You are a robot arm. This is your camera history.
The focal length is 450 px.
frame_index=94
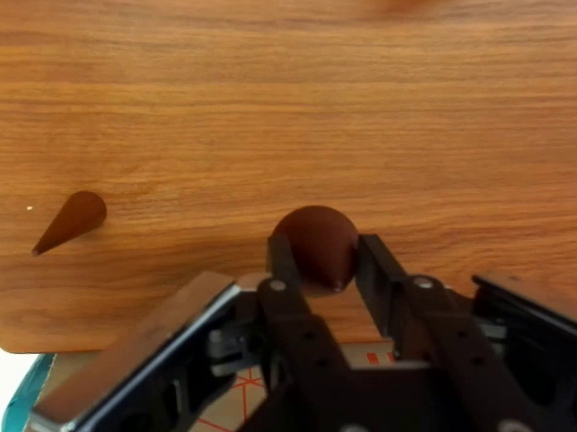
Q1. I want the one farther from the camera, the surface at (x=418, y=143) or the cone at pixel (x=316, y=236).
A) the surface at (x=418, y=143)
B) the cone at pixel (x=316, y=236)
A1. A)

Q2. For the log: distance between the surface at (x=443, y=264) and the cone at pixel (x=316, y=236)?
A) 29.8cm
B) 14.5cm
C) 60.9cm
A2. B)

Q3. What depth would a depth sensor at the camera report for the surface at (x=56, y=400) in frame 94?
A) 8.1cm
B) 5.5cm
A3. A)

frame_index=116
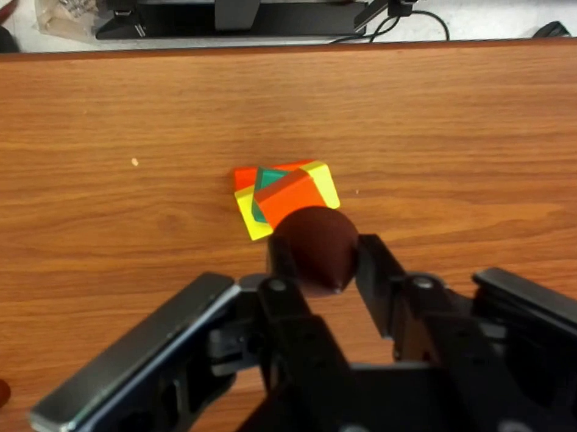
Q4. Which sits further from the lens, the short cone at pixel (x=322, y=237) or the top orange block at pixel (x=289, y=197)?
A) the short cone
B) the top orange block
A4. B)

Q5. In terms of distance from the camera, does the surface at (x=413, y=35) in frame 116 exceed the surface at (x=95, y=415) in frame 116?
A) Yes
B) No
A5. A)

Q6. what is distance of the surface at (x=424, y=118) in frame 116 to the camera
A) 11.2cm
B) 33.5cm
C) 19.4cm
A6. B)

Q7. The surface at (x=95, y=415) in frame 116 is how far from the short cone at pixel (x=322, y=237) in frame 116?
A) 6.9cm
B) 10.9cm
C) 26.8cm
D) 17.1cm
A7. B)

